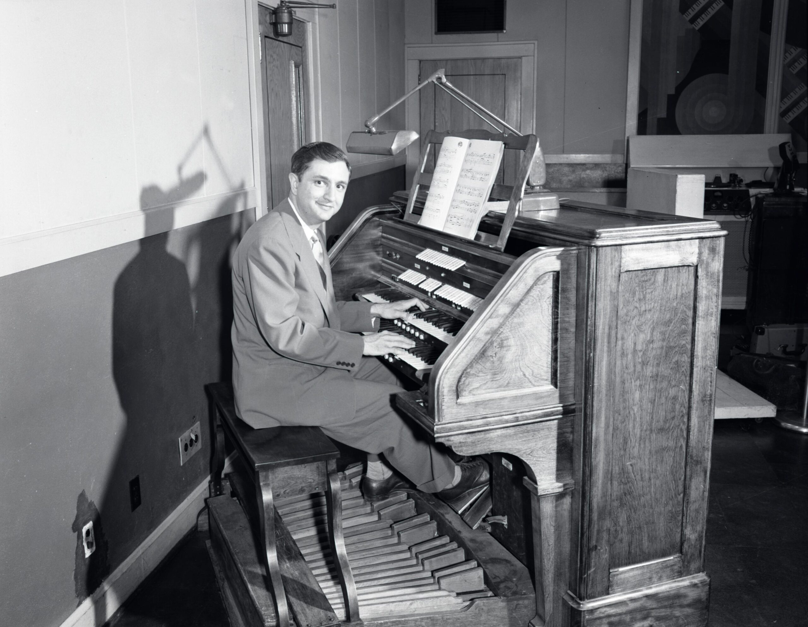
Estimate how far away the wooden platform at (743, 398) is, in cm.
410.2
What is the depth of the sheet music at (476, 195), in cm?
254.5
